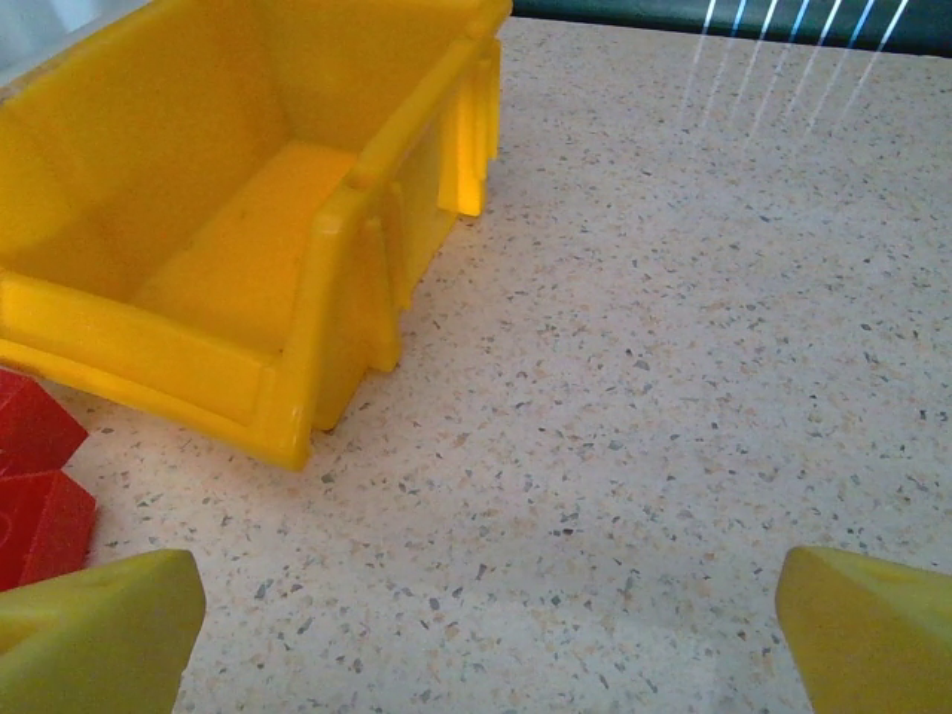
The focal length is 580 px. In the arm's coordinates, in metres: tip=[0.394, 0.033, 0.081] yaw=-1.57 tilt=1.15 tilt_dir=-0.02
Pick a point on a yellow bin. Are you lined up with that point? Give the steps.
Yellow bin: at (150, 359)
Where the gripper would land if lowered vertically: (479, 675)
Error right in the image ≈ -0.092 m
Error up in the image ≈ 0.071 m
Image right, in the arm's axes = (cos(yaw), sin(yaw)) = (cos(-1.57), sin(-1.57)) = (0.001, -1.000)
Image up, in the arm's axes = (-sin(yaw), cos(yaw)) = (1.000, 0.001)
Move = error right × image right + error up × image up = -0.092 × (0.001, -1.000) + 0.071 × (1.000, 0.001) = (0.071, 0.092) m
Target = tip + move = (0.394, 0.033) + (0.071, 0.092) = (0.465, 0.125) m
Distance to move = √(0.071² + 0.092²) = 0.116 m
Lined up (within 0.02 m)? 0.116 ≥ 0.02, so no
